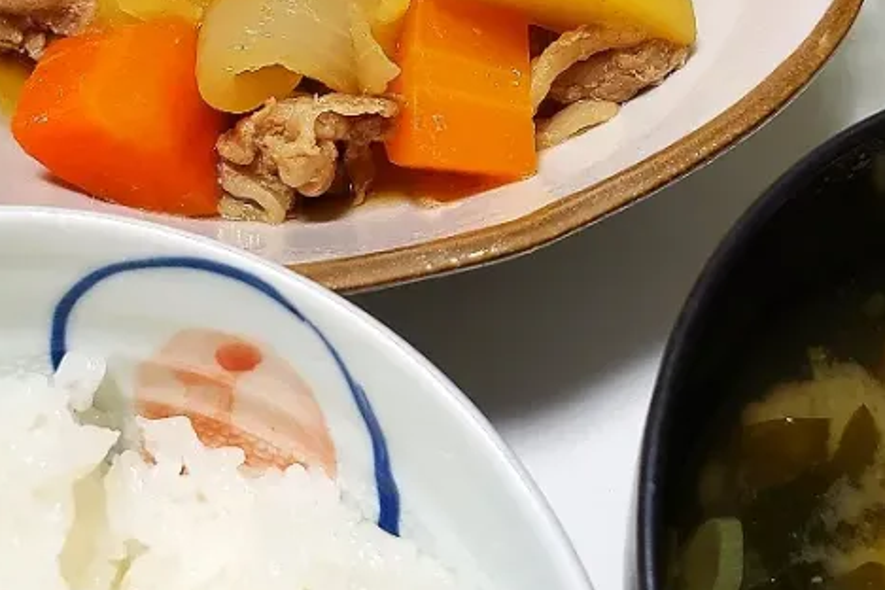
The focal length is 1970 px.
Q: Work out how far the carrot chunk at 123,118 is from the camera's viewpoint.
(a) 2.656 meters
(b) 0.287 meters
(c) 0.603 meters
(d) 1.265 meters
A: (b) 0.287 meters
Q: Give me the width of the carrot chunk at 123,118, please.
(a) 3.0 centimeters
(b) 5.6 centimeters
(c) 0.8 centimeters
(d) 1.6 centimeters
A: (a) 3.0 centimeters
